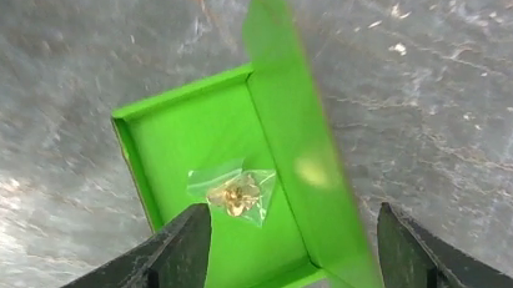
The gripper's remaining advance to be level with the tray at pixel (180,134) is 4.4 in.
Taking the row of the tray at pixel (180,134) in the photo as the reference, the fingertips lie below it.
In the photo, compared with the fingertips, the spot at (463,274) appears lower.
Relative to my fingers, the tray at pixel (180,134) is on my left.
